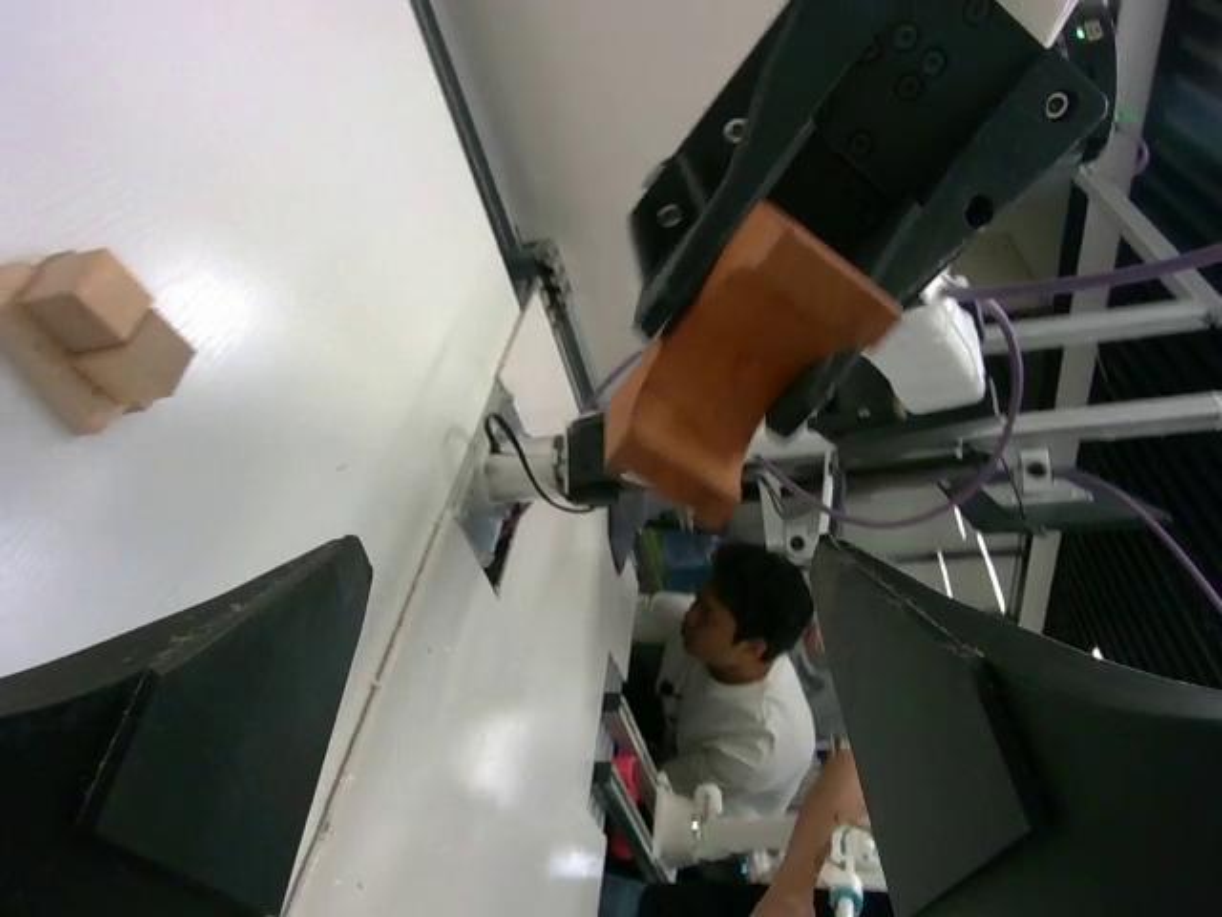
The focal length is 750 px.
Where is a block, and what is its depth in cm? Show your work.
Pixel: (83, 297)
Opposite edges: (45, 259), (126, 340)
Size in the image = √((126 - 45)² + (340 - 259)²) = 115 px
Actual size ≈ 5.0 cm
Distance from the camera = focal length · actual size / size in the image = 750 · 5.0 / 115 = 32.6 cm
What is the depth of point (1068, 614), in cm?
417.2
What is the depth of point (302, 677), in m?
0.117
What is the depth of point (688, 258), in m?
0.161
